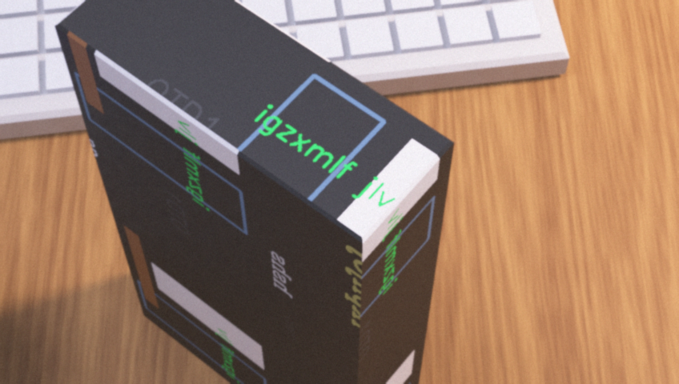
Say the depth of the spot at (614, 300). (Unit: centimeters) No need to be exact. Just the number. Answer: 44
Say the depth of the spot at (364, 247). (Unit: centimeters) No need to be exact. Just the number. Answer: 27
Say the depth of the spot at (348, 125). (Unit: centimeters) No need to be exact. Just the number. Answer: 28
